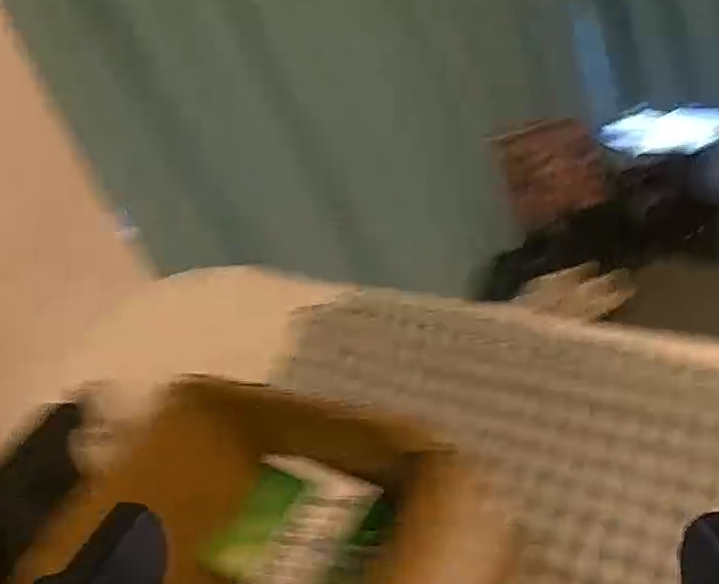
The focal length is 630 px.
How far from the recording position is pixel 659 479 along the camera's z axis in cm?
35.0

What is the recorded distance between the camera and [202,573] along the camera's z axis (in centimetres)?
40.3

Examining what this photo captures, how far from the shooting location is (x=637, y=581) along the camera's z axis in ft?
1.005

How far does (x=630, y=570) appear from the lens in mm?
314

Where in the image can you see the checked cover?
(682, 442)

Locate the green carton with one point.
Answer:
(304, 544)
